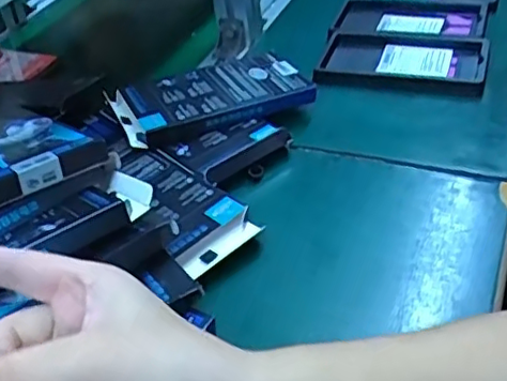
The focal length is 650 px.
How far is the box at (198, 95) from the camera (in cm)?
62.2
